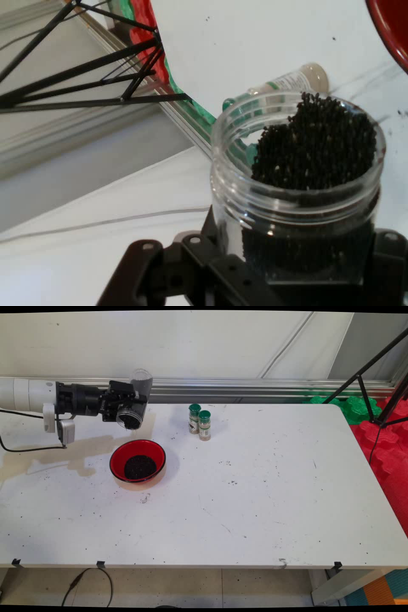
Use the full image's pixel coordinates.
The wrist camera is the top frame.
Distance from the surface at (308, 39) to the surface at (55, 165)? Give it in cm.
88.1 cm
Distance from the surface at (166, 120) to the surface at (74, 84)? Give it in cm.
44.5 cm
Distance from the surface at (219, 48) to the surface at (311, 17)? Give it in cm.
23.2 cm
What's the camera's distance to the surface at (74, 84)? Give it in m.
1.402 m
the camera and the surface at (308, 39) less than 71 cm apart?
yes
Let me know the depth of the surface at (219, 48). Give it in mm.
584 mm
